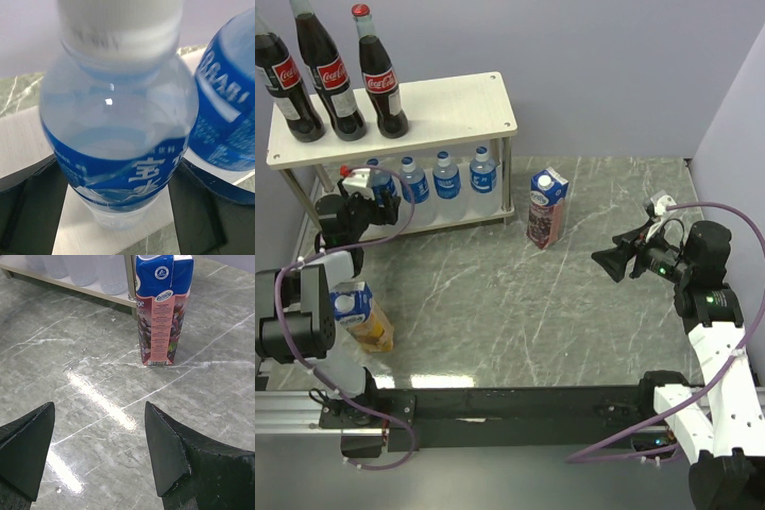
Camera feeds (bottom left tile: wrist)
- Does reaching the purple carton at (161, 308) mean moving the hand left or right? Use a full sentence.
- To reach the purple carton at (161, 308), the hand has to go right.
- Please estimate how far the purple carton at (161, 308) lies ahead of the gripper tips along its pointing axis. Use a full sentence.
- Only counting the approach direction, the purple carton at (161, 308) is forward of the fingertip plane by 18.1 cm.
